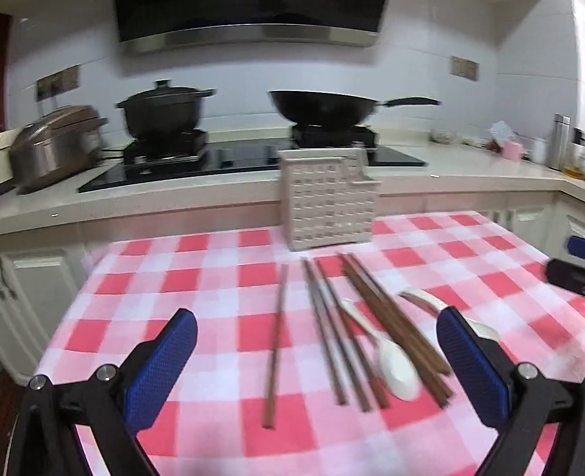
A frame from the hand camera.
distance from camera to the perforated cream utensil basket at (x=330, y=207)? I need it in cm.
About 44.1 centimetres.
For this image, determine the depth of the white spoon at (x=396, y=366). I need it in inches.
About 8.9 inches.
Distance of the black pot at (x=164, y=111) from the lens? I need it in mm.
About 599 millimetres.
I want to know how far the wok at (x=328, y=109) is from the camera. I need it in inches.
About 25.1 inches.
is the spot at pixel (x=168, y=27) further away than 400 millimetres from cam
Yes.
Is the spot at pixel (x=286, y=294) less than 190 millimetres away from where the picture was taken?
No.
